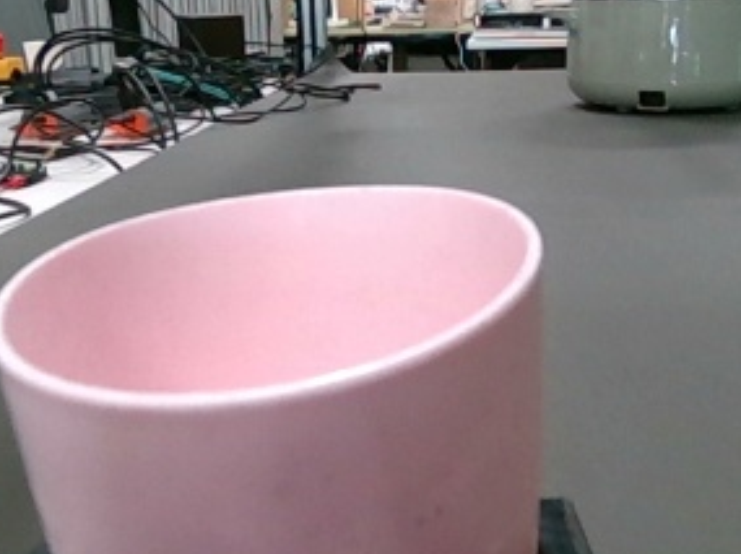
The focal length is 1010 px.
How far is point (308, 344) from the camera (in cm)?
15.4
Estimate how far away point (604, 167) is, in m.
0.870
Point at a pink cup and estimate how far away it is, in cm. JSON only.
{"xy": [276, 391], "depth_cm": 9.1}
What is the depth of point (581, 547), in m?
0.139
